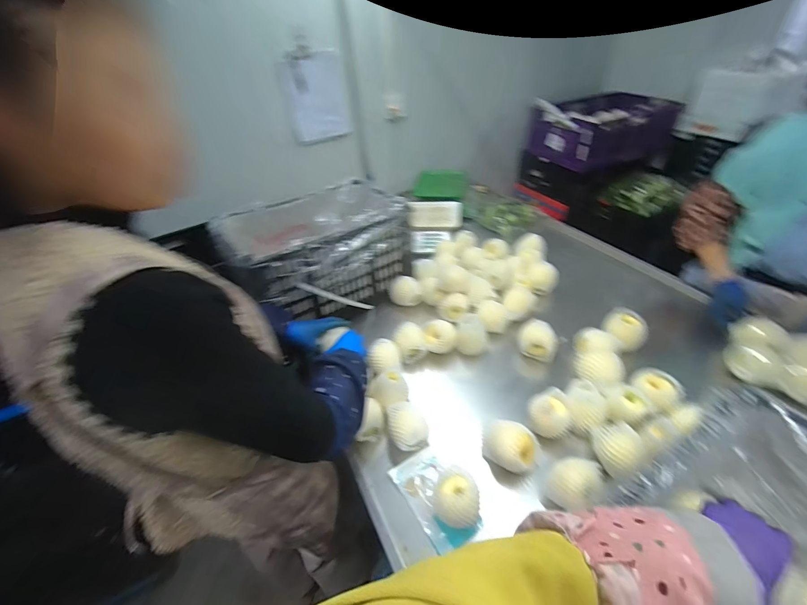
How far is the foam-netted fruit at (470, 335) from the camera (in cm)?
91.8
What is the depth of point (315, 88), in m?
1.38
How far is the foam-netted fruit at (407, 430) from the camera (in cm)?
76.3
